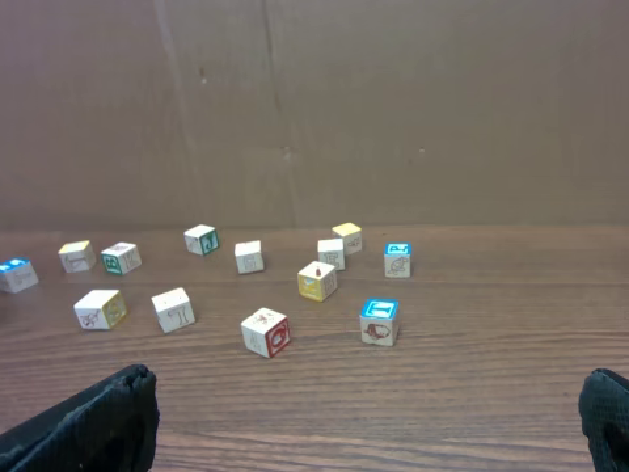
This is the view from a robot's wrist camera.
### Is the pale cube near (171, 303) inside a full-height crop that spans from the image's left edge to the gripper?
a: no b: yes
b

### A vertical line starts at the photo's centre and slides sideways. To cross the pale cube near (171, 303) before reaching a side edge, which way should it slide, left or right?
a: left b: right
a

